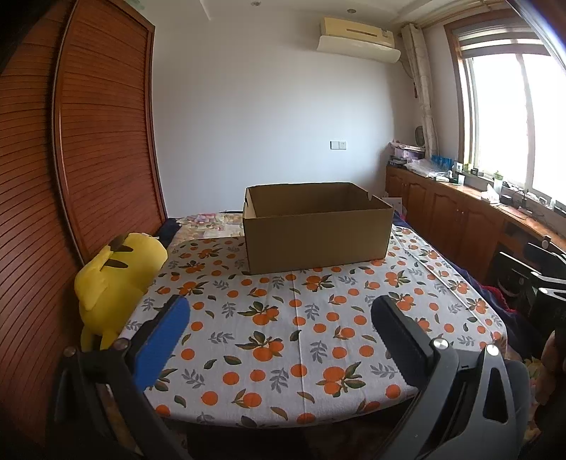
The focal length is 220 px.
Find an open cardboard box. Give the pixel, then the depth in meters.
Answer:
[318,231], 0.399 meters

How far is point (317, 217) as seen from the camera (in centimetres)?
38.6

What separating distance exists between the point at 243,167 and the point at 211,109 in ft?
2.246

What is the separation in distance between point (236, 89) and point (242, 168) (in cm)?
81.6

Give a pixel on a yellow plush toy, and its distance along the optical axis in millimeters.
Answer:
(113, 283), 471 millimeters

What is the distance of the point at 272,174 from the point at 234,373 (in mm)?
2037

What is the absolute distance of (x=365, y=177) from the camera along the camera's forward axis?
7.213 feet

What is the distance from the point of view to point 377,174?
218.9 centimetres

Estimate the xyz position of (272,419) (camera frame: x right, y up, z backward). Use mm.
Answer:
(-10, -200, -172)

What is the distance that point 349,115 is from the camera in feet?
6.238

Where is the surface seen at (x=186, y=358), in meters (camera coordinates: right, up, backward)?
(-0.132, -0.171, -0.245)

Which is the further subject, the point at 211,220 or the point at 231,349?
the point at 211,220

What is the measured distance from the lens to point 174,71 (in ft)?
4.978

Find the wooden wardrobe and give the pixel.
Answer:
[88,142]

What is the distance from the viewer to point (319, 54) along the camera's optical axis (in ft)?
5.212

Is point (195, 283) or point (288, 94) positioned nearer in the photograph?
point (195, 283)

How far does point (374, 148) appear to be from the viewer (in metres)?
2.061

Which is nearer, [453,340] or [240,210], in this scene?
[453,340]

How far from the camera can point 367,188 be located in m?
2.256

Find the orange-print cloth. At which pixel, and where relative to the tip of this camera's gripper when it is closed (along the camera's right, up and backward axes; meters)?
[283, 318], offset (0.003, -0.096, -0.191)

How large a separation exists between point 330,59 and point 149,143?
6.103 feet
